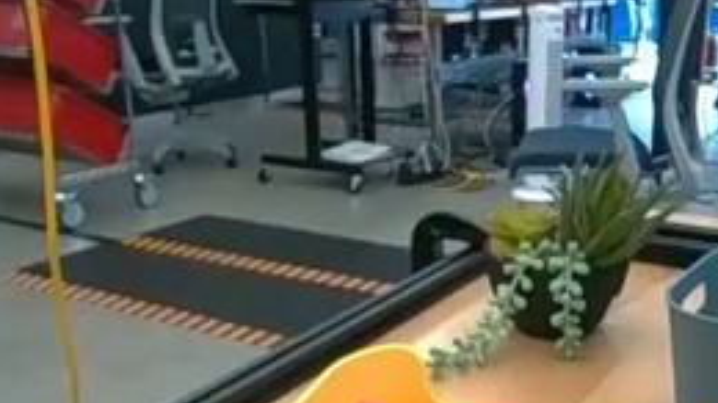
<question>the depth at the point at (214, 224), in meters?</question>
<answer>About 4.018 m.</answer>
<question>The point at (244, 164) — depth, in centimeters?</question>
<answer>About 490.3 cm.</answer>
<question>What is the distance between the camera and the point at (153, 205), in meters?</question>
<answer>About 4.334 m.</answer>
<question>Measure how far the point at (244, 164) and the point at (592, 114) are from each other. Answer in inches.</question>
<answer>About 75.9 in.</answer>
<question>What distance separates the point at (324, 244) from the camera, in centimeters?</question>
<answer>About 367.3 cm.</answer>
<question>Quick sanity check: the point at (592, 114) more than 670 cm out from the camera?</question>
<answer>No.</answer>
